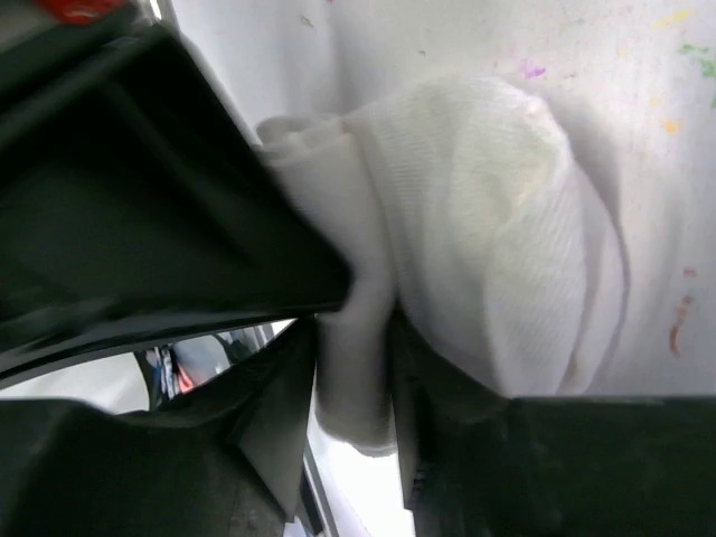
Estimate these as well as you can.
The scene depth at point (x=383, y=225) is 12.9 cm.
From the viewpoint of this photo, point (x=9, y=200) is 7.3 cm away.
In the depth comparison of point (x=257, y=102) and point (x=314, y=503), the closer one is point (x=257, y=102).
Going straight from point (x=366, y=157) to point (x=314, y=503) covers 35.6 cm.
Point (x=611, y=207) lies at roughly 8.3 cm from the camera.
Looking at point (x=603, y=318) and point (x=366, y=157), the one further back is point (x=366, y=157).
